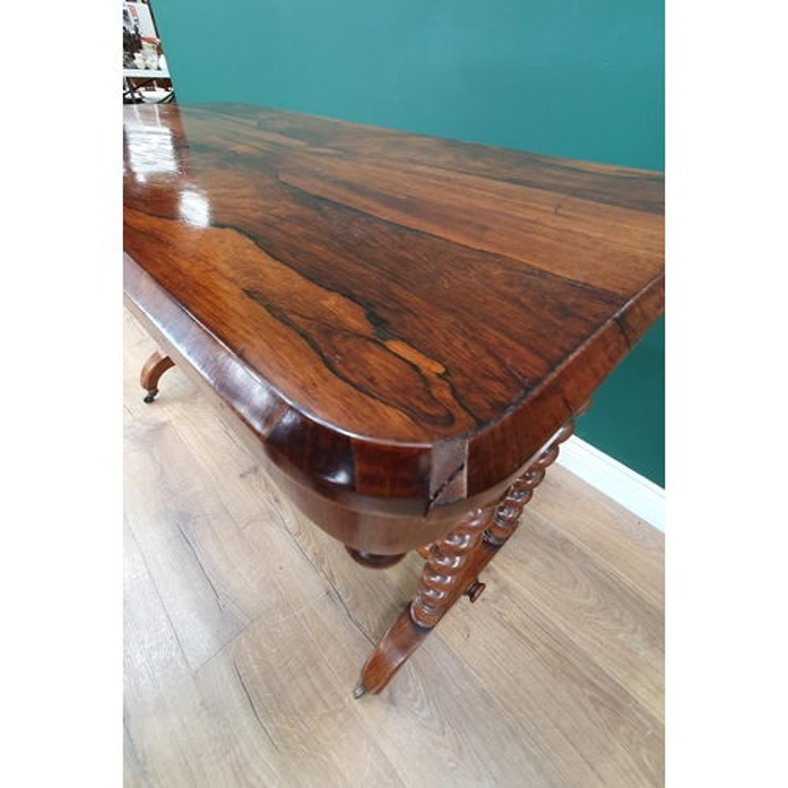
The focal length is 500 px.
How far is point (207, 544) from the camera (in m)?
1.02
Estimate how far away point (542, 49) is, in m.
0.83
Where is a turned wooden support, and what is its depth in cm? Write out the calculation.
Location: (524, 490)
Edges: (487, 544), (588, 404)
Size in pixels = √((588 - 487)² + (544 - 404)²) = 173 px
Actual size ≈ 30.5 cm
Distance from the camera = focal length × actual size / size in pixels = 500 × 30.5 / 173 = 88.2 cm
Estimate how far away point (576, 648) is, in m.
0.87
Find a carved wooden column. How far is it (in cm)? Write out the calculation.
Location: (446, 569)
Edges: (416, 623), (479, 509)
Size in pixels = √((479 - 416)² + (623 - 509)²) = 130 px
Actual size ≈ 18.4 cm
Distance from the camera = focal length × actual size / size in pixels = 500 × 18.4 / 130 = 70.8 cm
